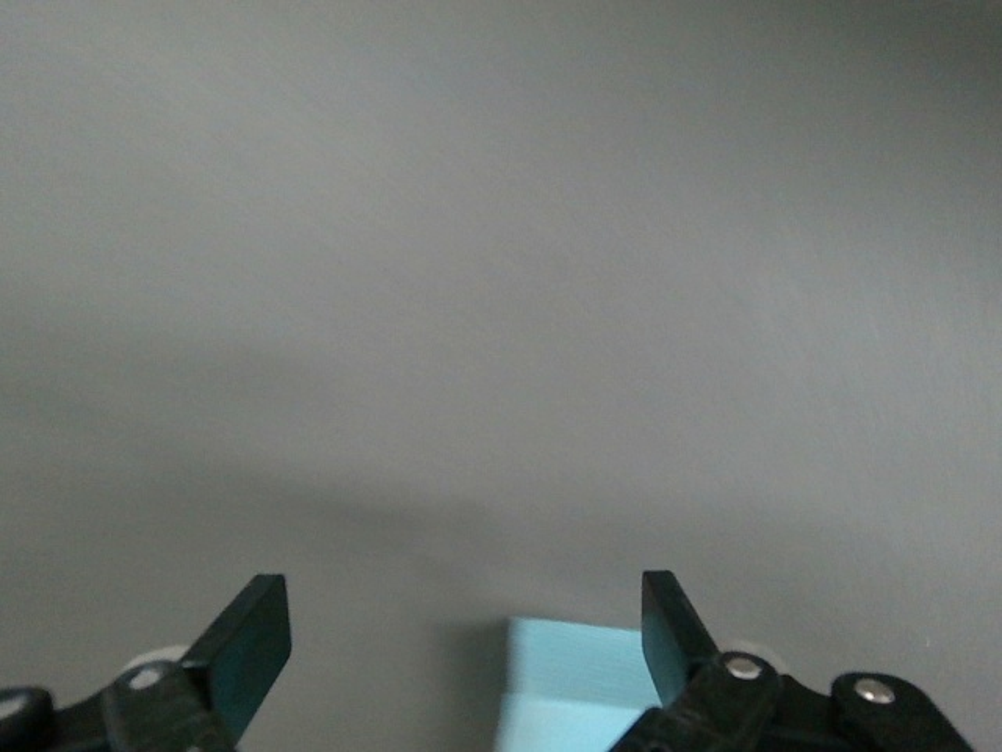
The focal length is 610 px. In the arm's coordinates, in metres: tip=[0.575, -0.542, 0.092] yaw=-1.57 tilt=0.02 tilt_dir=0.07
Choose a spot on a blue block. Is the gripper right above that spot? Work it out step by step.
Blue block: pixel (576, 686)
Where the gripper would land: (482, 515)
Offset right in the image ≈ 0.037 m
Offset up in the image ≈ -0.063 m
Image right, in the arm's axes = (cos(yaw), sin(yaw)) = (cos(-1.57), sin(-1.57)) = (0.001, -1.000)
Image up, in the arm's axes = (-sin(yaw), cos(yaw)) = (1.000, 0.001)
Move = offset right * image right + offset up * image up = 0.037 * (0.001, -1.000) + (-0.063) * (1.000, 0.001) = (-0.063, -0.037) m
Target = tip + move = (0.575, -0.542) + (-0.063, -0.037) = (0.512, -0.579) m
Length of the move = sqrt((-0.063)^2 + (-0.037)^2) = 0.073 m
Lined up (within 0.02 m)? 0.073 >= 0.02, so no
